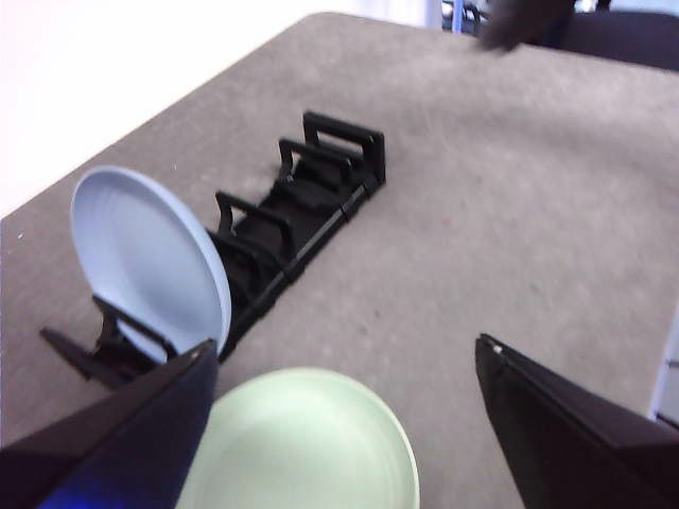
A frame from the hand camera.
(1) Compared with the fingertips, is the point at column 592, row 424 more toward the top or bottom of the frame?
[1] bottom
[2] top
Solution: 1
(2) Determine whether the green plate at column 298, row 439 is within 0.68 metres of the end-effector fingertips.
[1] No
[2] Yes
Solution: 2
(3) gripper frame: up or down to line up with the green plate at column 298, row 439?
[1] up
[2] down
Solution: 2
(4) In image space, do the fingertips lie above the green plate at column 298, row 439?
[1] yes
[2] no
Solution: 1
